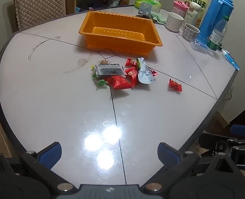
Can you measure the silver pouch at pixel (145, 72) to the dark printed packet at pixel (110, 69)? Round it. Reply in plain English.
4 inches
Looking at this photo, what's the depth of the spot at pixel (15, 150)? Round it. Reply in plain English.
The camera is 10 inches from the spot at pixel (15, 150).
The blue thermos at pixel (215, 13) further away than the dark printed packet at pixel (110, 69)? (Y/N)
Y.
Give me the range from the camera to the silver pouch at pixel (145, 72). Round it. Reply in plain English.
Estimated at 16 inches.
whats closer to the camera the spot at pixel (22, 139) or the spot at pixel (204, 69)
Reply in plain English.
Going with the spot at pixel (22, 139).
